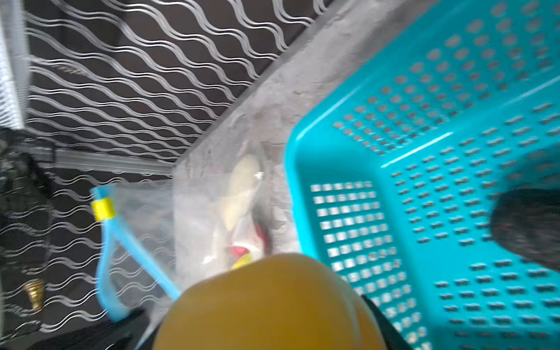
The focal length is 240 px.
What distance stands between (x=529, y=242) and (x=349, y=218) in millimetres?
114

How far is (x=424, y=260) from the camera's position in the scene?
22.1cm

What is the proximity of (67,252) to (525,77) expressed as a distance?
850 mm

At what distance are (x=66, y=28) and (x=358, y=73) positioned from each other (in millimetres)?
421

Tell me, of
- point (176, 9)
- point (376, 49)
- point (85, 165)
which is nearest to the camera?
point (376, 49)

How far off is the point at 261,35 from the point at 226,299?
40.9 centimetres

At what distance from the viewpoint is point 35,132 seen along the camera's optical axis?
1.742ft

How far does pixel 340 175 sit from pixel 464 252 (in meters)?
0.116

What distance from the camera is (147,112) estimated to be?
0.534m

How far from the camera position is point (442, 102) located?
187 millimetres

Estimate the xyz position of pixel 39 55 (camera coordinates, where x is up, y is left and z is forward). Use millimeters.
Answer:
(178, 385, 366)

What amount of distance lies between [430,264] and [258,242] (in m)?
0.202

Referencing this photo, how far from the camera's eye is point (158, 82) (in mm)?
456

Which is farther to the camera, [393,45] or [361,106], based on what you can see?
[361,106]

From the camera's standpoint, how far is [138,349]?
75 mm

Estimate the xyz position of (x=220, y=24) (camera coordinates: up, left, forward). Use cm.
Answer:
(21.6, 9.3, 36.3)

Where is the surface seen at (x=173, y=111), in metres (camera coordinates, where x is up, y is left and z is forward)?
(0.138, 0.248, 0.544)

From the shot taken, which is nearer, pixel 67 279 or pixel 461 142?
pixel 461 142

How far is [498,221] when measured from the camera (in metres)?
0.162

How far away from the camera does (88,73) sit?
41.3 centimetres

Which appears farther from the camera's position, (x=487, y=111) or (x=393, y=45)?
(x=487, y=111)

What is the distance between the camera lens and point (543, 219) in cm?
14.2

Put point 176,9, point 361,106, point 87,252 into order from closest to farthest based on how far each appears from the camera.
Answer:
point 361,106 → point 176,9 → point 87,252
